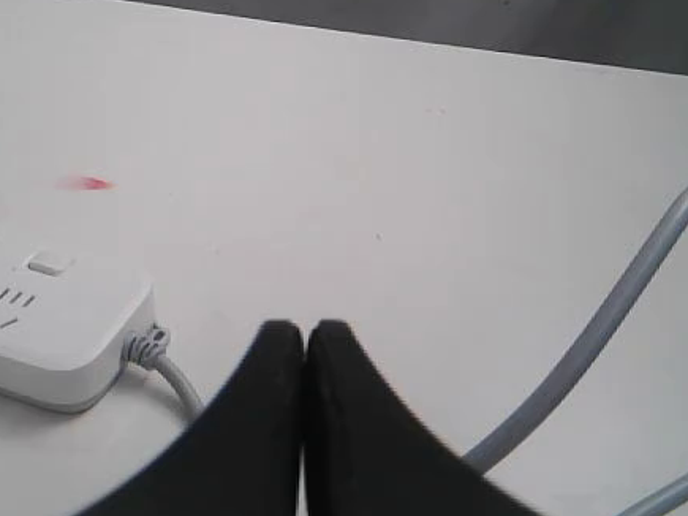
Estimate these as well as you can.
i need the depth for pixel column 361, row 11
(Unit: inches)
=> The camera is 48.0 inches from pixel column 361, row 11.
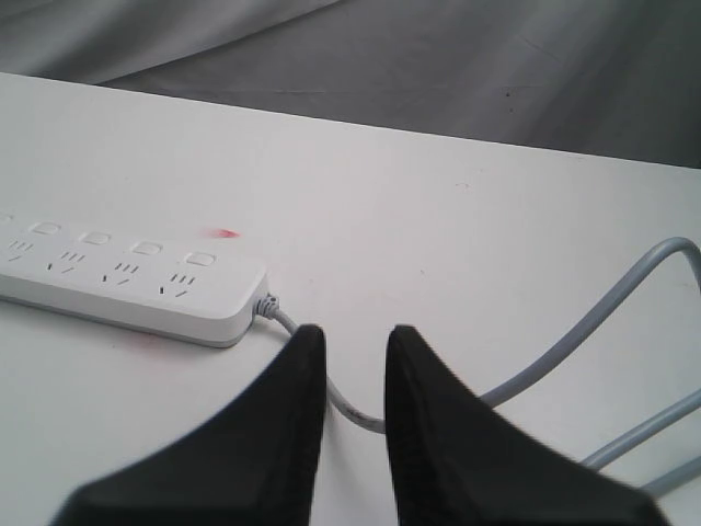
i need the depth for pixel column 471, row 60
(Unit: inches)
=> The camera is 45.9 inches from pixel column 471, row 60.
